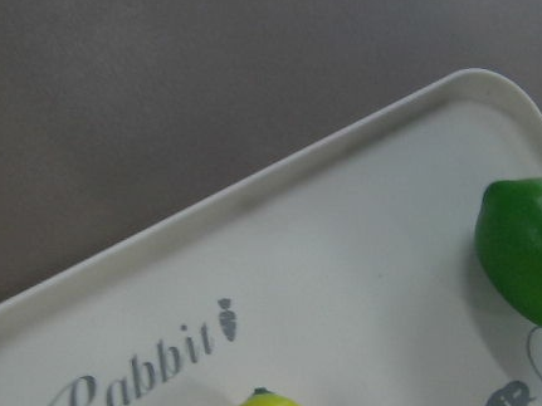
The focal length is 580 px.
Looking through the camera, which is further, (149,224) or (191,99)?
(191,99)

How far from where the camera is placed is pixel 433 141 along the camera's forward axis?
0.30m

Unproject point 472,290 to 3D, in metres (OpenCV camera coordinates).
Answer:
(0.094, 0.041, 0.277)

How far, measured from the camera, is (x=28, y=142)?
237mm

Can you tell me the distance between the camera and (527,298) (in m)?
0.26

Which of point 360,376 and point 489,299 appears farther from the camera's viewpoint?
point 489,299

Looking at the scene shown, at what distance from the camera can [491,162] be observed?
30.5cm

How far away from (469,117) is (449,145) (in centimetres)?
2.2

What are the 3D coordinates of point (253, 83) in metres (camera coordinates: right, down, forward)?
(-0.008, -0.056, 0.279)

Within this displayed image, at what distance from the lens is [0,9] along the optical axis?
0.827 ft

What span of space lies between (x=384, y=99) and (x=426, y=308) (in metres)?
0.11

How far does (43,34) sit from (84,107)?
0.04 meters

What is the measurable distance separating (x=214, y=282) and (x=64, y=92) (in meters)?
0.10

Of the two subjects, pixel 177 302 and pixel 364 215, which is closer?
pixel 177 302

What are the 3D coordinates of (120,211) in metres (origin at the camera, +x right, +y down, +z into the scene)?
(-0.062, 0.004, 0.239)

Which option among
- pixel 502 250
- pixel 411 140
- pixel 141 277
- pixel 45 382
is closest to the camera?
pixel 45 382

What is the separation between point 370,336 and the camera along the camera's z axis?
25.3 centimetres

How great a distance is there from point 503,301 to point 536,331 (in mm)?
21

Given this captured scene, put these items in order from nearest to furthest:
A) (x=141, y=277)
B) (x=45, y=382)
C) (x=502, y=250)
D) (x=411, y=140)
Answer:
(x=45, y=382) < (x=141, y=277) < (x=502, y=250) < (x=411, y=140)

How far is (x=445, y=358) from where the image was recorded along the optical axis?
260 mm

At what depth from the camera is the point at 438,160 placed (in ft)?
0.97

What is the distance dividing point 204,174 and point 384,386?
119mm

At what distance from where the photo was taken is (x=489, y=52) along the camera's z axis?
0.33 meters
